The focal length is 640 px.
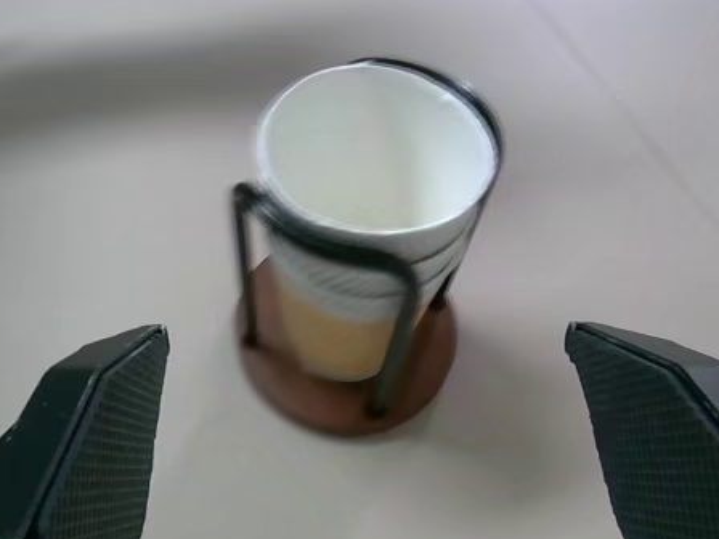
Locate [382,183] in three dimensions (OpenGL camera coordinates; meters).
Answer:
(0.008, 0.032, -0.240)

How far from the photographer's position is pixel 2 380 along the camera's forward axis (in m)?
0.270

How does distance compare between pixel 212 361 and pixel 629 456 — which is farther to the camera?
pixel 212 361

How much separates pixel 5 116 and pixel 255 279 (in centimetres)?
19.8

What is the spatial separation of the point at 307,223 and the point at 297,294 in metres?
0.044

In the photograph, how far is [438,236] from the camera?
0.632 feet

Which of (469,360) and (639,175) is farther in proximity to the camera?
(639,175)

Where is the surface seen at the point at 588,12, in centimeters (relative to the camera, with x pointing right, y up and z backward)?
(16.6, 18.9, -48.0)

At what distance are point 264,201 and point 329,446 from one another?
128mm

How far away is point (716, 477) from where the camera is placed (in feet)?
0.232

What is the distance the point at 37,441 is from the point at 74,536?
0.034 ft

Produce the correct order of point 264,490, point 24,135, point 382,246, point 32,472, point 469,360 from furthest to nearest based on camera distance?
point 24,135 > point 469,360 > point 264,490 > point 382,246 > point 32,472

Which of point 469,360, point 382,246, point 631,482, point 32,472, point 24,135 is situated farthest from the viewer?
point 24,135

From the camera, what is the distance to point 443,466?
27.4 cm

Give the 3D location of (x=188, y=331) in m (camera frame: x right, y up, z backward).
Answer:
(-0.081, -0.029, -0.295)

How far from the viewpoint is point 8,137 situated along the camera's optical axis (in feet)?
1.163

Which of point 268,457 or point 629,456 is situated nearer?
point 629,456

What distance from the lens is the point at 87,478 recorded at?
0.065 meters

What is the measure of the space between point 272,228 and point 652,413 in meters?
0.132

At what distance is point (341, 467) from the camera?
268 mm

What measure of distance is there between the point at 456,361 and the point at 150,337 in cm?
22.6

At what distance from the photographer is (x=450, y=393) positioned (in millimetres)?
293

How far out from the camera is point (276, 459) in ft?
0.876
